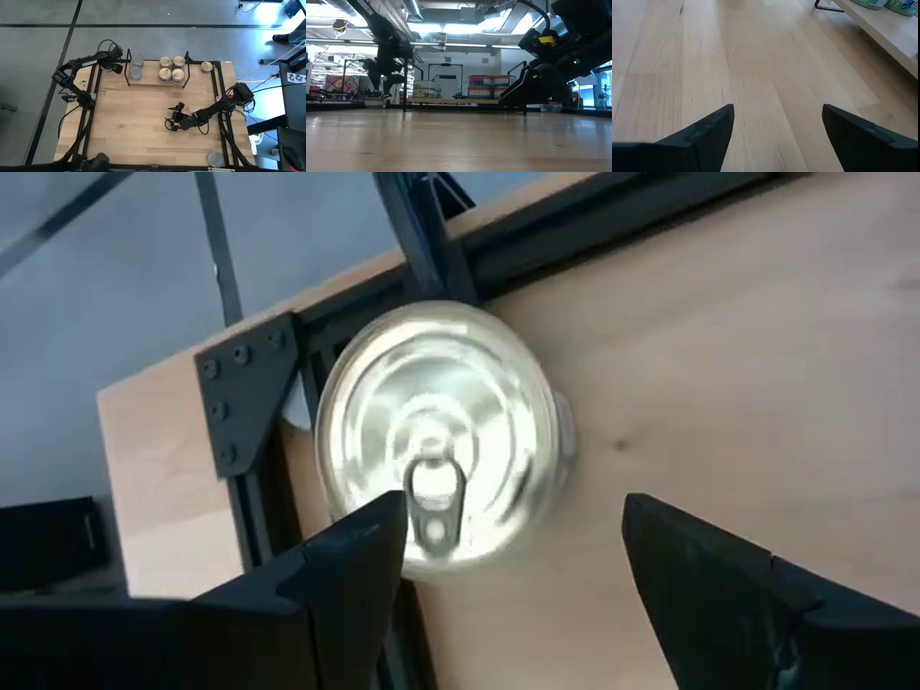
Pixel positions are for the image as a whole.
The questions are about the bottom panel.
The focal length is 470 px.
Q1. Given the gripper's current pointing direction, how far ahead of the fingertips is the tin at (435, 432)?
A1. 4cm or so.

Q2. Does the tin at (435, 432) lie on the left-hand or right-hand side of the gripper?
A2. Left, that's it.

